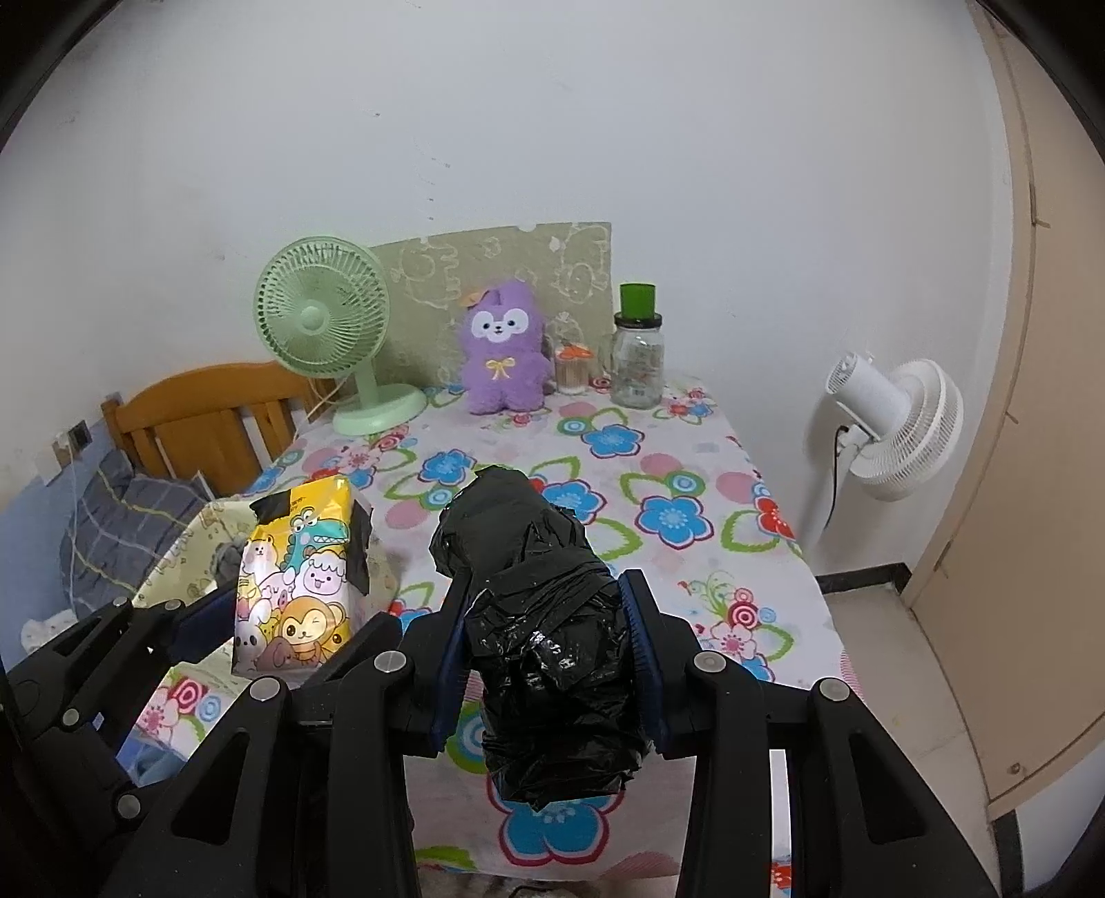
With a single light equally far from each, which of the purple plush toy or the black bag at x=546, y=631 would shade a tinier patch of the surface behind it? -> the black bag
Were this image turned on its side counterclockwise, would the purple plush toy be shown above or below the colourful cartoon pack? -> above
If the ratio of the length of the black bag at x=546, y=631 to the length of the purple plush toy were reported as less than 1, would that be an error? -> no
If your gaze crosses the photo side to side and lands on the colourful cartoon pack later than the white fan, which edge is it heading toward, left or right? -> left
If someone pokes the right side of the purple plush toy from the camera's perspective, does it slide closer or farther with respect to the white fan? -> farther
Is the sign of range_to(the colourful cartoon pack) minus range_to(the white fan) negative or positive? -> negative
